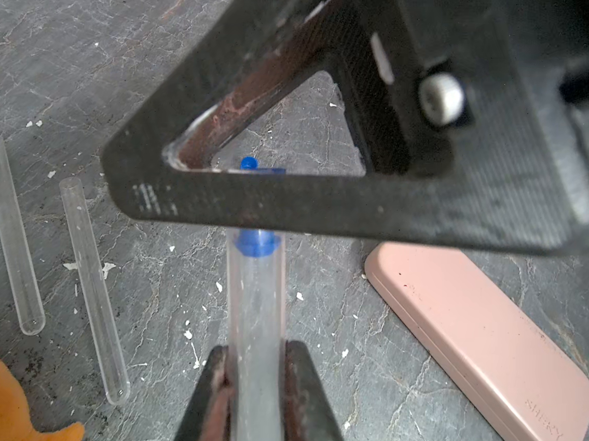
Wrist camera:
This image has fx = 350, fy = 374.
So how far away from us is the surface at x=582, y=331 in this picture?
34.0 cm
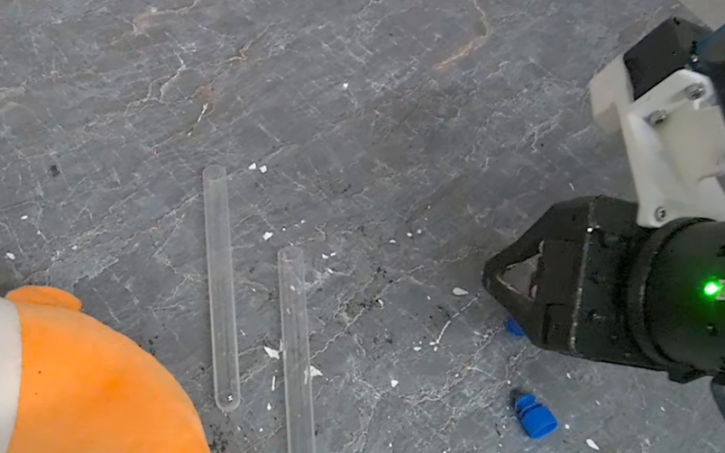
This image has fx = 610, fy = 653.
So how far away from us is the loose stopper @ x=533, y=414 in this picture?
34.2 cm
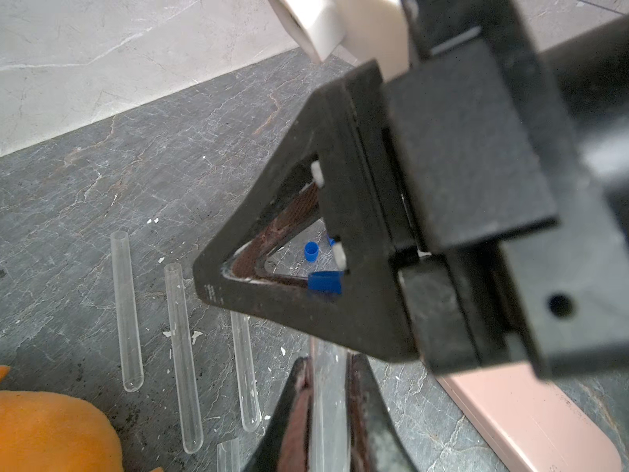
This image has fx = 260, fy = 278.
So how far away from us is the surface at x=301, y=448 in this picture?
6.1 cm
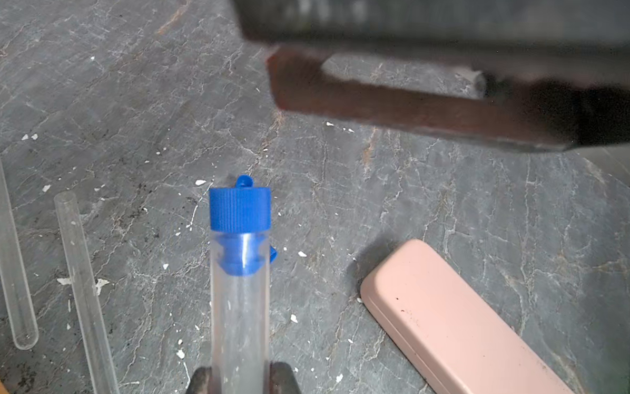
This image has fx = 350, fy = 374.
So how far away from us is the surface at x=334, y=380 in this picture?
26.0 cm
